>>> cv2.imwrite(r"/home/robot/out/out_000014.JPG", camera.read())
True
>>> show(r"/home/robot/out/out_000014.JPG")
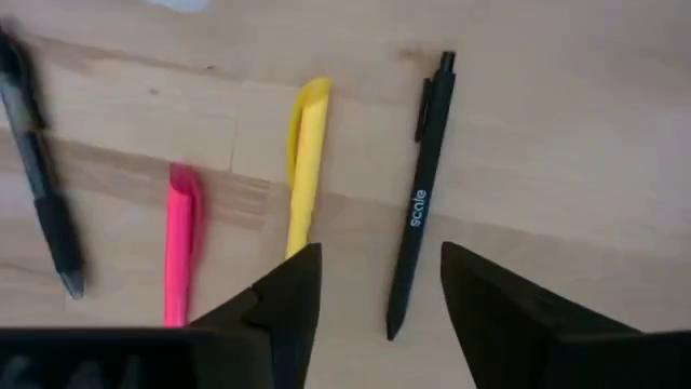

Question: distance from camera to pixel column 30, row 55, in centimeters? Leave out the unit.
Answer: 16.2

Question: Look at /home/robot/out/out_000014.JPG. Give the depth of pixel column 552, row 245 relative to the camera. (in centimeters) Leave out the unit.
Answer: 17.4

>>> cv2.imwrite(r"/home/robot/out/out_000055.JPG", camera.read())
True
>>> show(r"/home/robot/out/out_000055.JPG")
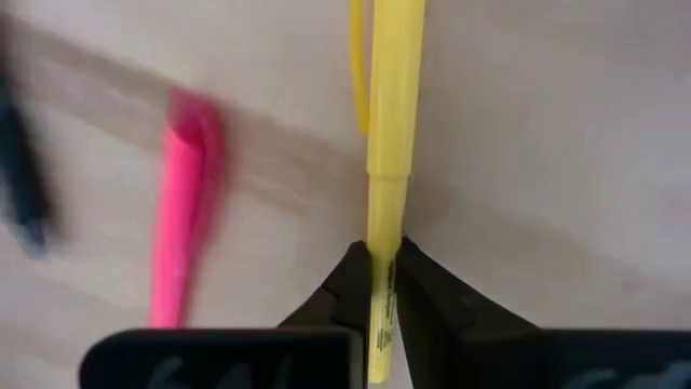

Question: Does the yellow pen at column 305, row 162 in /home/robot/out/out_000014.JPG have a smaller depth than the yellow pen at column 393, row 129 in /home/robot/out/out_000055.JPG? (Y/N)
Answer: N.

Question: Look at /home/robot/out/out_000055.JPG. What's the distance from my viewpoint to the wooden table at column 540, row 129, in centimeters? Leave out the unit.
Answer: 8.6

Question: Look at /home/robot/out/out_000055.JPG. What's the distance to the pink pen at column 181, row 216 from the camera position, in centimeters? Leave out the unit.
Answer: 10.4

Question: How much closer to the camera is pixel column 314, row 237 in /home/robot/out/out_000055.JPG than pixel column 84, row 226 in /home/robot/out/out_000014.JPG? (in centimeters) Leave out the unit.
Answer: 6.8

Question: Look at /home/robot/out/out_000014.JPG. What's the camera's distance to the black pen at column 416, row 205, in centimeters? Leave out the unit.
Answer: 16.5

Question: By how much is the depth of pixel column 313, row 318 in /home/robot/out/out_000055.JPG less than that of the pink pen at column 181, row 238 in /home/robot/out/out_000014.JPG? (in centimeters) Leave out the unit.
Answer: 10.7

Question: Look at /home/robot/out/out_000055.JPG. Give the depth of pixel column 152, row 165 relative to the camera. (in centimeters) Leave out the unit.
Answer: 10.8

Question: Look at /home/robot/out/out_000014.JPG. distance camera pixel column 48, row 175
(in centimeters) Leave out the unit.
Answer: 16.8

